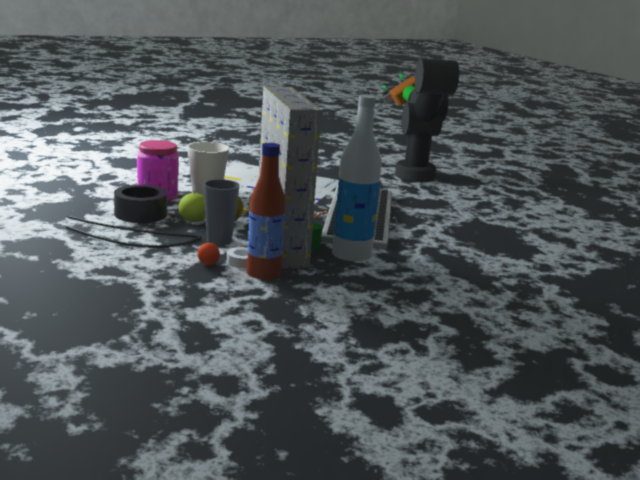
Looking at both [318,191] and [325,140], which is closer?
[318,191]

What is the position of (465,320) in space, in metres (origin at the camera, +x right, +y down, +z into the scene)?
(0.234, 0.130, 1.315)

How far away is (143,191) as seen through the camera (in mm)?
1690

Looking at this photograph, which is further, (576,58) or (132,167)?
(576,58)

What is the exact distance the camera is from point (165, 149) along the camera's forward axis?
5.613ft

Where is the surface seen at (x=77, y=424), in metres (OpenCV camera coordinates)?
(-0.287, 0.218, 0.965)

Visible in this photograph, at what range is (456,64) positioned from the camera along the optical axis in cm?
189.1

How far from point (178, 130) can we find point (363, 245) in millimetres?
1036

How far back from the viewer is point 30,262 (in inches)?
55.02

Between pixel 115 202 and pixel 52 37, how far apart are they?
8.554ft

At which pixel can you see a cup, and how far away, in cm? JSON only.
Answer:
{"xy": [206, 163], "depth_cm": 174.9}

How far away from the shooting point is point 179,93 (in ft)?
9.433

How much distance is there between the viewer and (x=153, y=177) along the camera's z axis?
1.721 m

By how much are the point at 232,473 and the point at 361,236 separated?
0.679 metres

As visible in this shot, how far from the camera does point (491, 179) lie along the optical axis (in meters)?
2.128

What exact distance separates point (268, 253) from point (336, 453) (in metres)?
0.505

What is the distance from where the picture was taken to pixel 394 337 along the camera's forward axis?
1.240 meters

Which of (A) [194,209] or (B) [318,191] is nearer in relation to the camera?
(A) [194,209]
